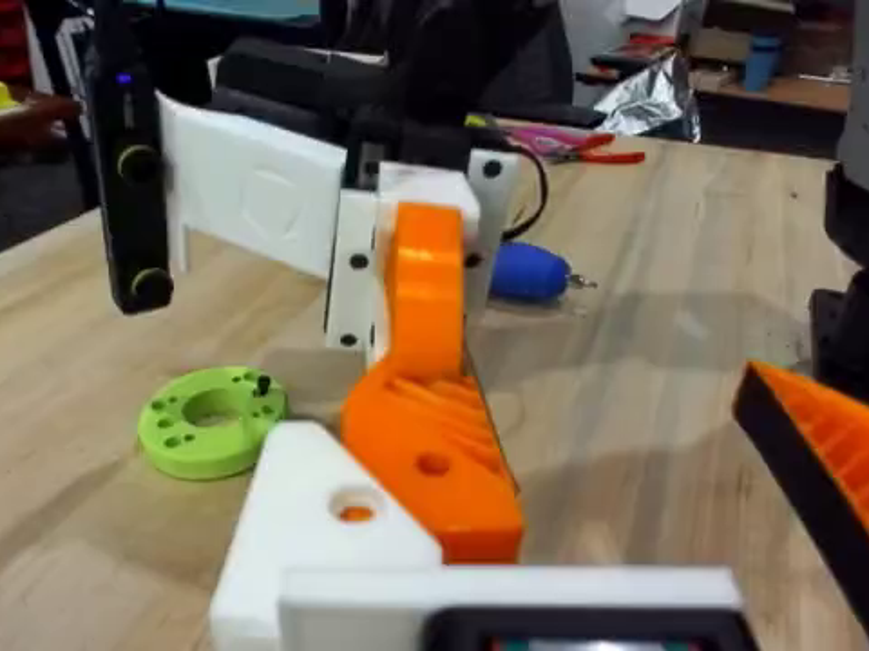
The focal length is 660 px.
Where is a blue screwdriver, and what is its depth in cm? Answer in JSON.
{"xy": [533, 279], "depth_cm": 52.0}
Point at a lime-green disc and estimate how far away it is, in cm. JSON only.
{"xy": [210, 416], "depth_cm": 42.2}
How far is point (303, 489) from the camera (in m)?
0.14
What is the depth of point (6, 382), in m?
0.45
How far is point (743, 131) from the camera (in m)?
1.88
